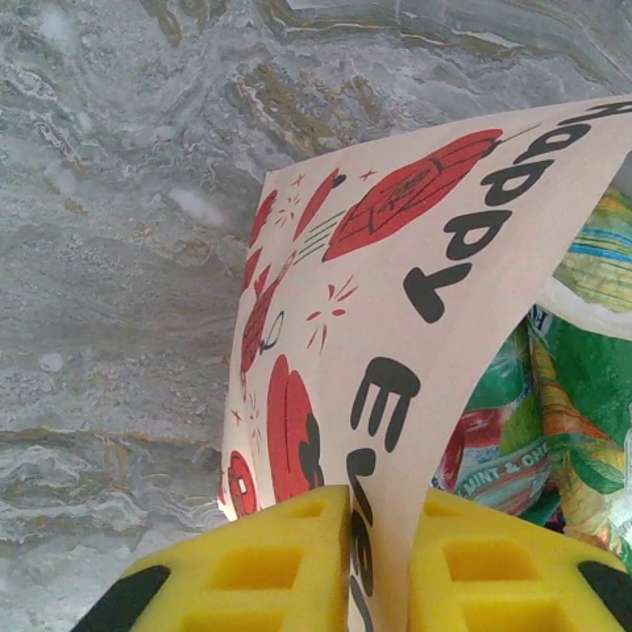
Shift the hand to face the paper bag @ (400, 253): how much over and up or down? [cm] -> right 0.6 and up 3.6
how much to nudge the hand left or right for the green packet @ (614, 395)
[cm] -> right 7.3
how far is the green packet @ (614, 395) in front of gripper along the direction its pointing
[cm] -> 6.0
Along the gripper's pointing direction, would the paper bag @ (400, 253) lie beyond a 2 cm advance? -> yep
